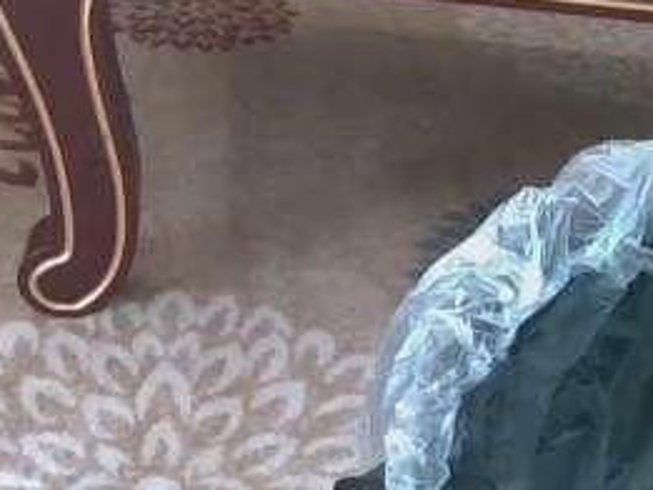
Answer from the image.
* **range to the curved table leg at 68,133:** 29 inches
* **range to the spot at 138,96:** 46 inches
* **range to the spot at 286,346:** 33 inches
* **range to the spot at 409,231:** 40 inches
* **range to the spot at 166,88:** 47 inches
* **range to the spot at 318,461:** 29 inches
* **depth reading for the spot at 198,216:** 39 inches
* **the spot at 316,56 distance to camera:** 52 inches
